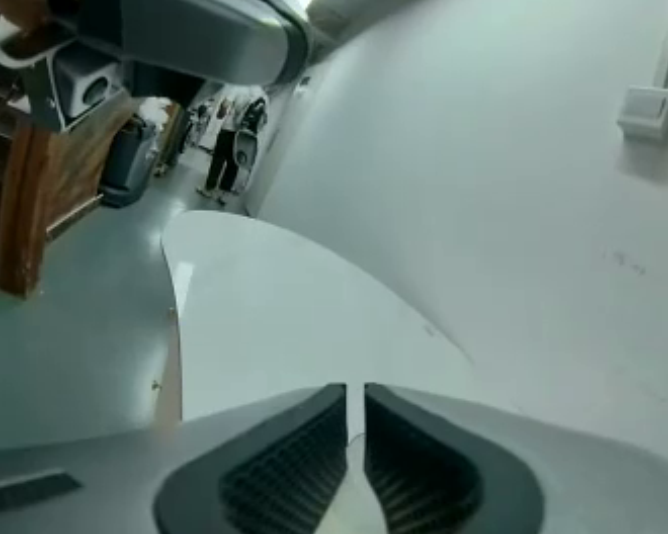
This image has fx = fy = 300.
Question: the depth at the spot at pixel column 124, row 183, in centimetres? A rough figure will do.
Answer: 222 centimetres

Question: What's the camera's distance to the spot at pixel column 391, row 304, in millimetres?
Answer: 760 millimetres

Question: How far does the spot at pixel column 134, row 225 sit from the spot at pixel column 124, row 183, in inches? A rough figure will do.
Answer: 14 inches

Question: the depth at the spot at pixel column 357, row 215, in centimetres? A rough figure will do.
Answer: 135 centimetres

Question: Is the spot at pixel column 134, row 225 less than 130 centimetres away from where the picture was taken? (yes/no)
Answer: no

